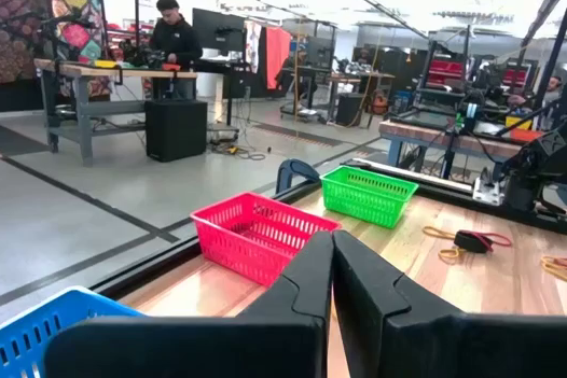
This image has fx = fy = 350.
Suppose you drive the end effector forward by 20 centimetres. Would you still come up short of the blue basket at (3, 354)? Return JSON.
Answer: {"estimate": false}
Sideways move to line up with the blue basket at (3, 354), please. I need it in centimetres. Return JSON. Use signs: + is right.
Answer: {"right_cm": -20.4}
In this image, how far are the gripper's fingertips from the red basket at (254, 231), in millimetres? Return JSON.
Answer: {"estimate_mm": 388}
